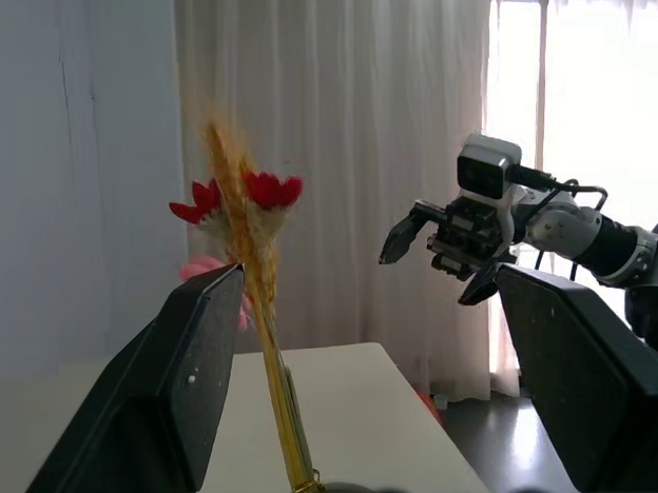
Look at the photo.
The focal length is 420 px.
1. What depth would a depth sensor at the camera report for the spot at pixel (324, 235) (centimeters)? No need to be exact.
126 centimeters
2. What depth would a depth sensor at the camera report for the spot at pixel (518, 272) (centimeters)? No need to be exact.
9 centimeters
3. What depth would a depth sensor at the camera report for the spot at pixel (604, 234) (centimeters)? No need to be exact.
38 centimeters
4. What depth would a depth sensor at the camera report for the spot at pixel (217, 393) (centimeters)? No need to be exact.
8 centimeters
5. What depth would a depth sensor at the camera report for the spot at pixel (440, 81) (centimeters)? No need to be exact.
122 centimeters
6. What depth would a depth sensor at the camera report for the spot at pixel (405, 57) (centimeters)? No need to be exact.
121 centimeters
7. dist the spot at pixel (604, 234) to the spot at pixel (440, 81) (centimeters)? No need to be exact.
97 centimeters
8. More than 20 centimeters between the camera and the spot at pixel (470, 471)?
yes
